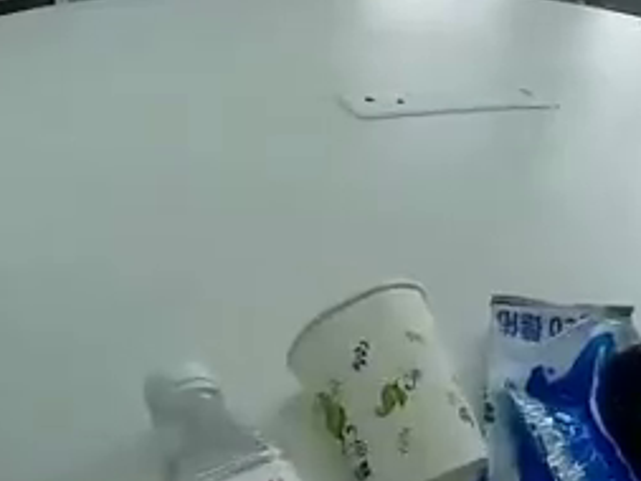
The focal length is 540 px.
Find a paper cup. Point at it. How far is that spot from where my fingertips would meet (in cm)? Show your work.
Where the fingertips would meet: at (282, 479), depth ≈ 12.4 cm
Paper cup: at (368, 363), depth ≈ 20.3 cm
Forward = object depth − fingertip depth = 20.3 − 12.4 = 7.9 cm
Right of the fingertips ≈ 3.2 cm
Down from the fingertips ≈ -1.6 cm
Straight-line distance = √(forward² + right² + down²) = √(7.9² + 3.2² + (-1.6)²) = 8.7 cm
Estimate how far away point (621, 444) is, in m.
0.211
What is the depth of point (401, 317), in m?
0.211
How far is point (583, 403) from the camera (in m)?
0.230
